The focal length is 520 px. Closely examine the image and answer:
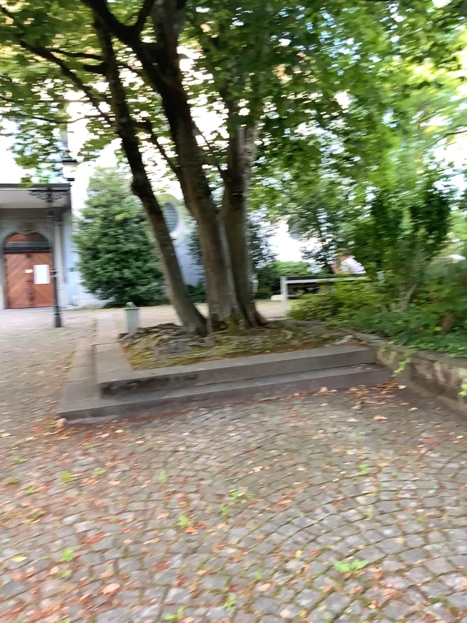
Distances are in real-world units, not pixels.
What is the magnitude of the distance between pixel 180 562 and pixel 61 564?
53cm

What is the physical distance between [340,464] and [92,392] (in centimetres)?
264

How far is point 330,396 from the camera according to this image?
460 cm

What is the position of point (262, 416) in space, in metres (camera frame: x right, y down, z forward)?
(0.25, 0.92, 4.25)

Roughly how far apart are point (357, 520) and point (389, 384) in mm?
2484

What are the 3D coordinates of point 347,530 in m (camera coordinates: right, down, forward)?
(0.53, 1.04, 2.37)

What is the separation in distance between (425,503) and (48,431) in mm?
2893

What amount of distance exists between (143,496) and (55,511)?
47cm

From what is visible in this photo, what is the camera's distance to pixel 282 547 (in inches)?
90.0

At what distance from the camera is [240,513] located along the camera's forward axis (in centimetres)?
262

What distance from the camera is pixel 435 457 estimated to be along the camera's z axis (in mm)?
3123

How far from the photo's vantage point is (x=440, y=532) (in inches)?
90.9

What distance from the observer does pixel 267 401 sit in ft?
15.2

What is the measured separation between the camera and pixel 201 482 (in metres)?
3.04

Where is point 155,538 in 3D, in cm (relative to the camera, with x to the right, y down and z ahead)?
(-36, 111, 245)

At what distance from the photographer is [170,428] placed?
13.4 ft

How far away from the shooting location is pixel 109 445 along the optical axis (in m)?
3.75
